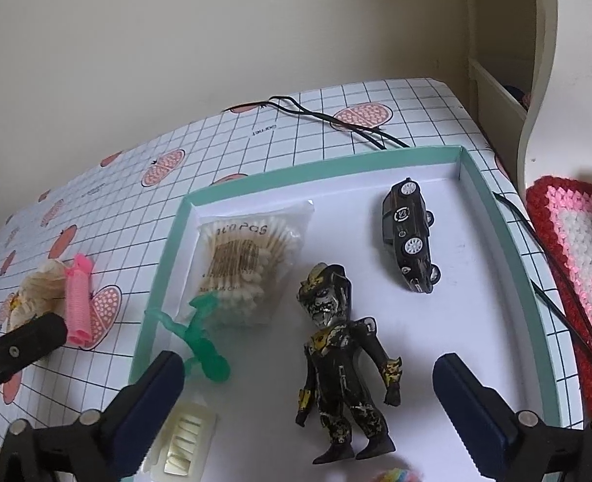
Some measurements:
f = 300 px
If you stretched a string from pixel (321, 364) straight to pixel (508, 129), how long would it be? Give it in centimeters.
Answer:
~35.1 centimeters
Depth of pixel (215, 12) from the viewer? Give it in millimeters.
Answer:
~343 millimeters
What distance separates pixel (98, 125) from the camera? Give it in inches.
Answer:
~19.3 inches
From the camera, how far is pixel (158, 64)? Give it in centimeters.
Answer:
~40.7 centimeters
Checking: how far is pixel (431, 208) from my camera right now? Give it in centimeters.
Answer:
~19.6 centimeters
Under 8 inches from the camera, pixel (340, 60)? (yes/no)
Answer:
no
